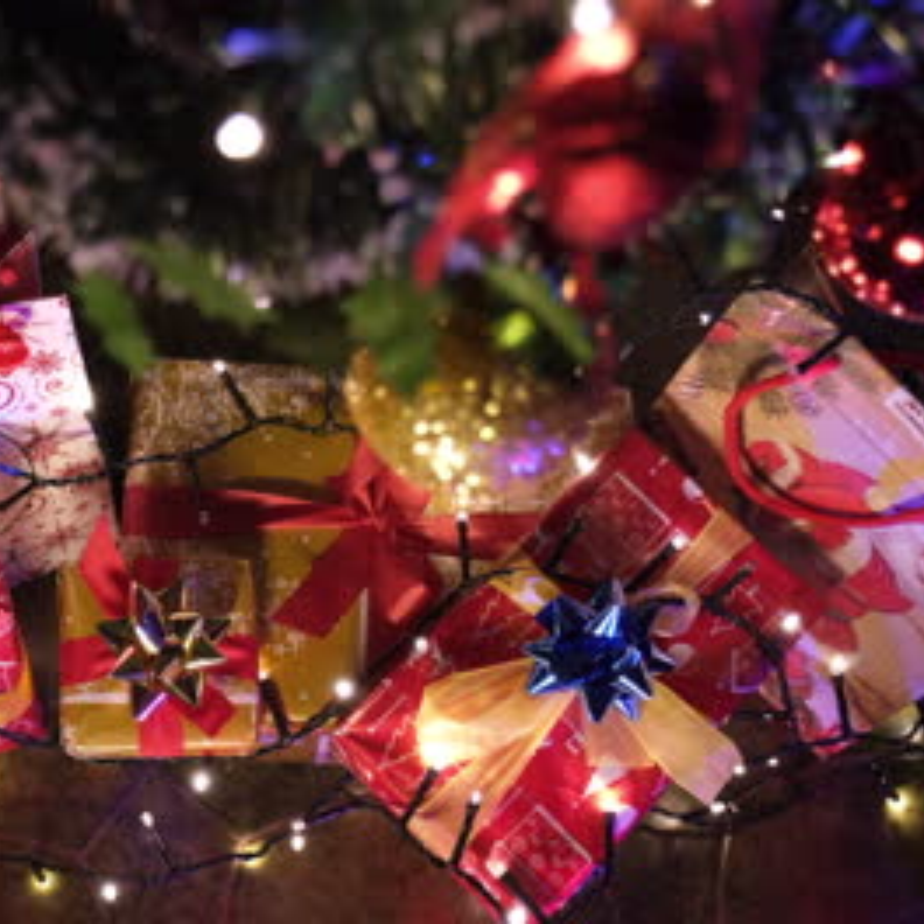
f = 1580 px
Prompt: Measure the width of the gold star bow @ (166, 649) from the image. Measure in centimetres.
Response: 6.1 cm, roughly.

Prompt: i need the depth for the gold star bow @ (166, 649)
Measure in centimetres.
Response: Around 75.8 cm.

